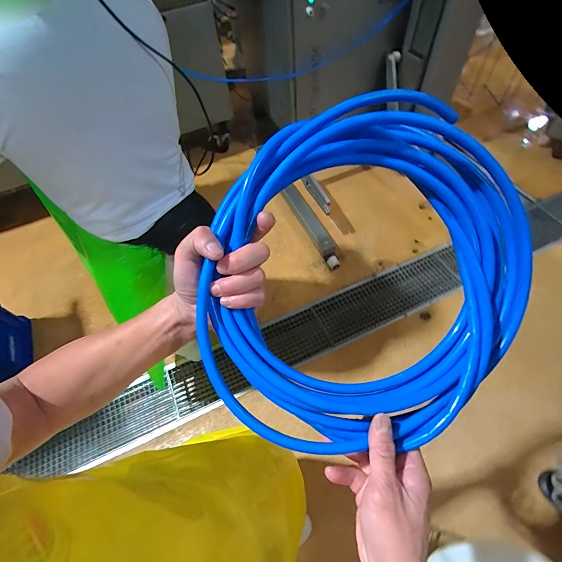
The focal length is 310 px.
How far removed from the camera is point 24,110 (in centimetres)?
55.4

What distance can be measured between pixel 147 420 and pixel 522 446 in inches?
65.70

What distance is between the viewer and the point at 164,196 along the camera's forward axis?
81.7 cm

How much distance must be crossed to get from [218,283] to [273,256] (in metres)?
1.54

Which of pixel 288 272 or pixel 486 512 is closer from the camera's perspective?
pixel 486 512

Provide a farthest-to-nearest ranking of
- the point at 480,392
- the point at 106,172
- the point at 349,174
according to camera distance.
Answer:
the point at 349,174 → the point at 480,392 → the point at 106,172

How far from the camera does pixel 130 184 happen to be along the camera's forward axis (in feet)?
2.46

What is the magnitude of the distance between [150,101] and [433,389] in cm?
74.5

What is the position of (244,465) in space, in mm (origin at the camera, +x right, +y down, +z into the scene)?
(-71, 360, 598)

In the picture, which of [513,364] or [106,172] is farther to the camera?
[513,364]

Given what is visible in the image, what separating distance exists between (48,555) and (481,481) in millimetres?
1554

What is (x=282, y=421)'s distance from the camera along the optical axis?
1356 mm

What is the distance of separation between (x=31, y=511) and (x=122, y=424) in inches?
60.04

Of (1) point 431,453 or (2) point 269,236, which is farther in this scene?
(2) point 269,236

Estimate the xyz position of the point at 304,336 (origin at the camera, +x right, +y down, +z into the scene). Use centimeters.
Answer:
(12.8, 29.5, 164.5)

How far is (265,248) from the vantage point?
0.31 meters

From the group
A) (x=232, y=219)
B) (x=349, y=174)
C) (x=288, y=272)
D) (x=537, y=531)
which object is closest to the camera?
(x=232, y=219)

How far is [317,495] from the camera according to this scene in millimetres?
1230

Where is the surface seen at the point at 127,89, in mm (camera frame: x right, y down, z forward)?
(-301, -376, 601)

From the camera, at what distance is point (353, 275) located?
1818 mm

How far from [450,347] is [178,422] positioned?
137.2cm

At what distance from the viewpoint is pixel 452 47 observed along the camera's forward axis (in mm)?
1668

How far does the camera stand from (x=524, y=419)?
4.310ft
